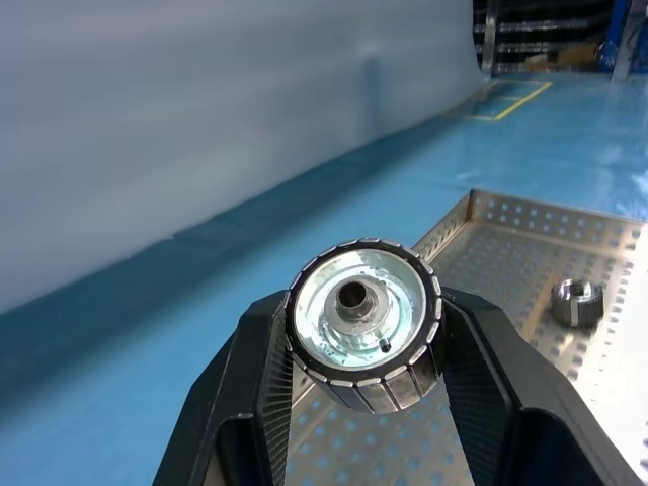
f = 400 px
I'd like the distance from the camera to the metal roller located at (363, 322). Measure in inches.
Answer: 3.4in or so.
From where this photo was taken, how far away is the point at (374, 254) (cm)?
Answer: It's roughly 9.3cm from the lens.
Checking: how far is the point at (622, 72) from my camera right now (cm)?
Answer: The camera is 95.6cm from the point at (622, 72).
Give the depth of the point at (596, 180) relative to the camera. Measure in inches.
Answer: It's about 20.2in away.
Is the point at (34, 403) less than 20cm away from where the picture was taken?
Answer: No.
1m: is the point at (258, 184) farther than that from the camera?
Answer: No.
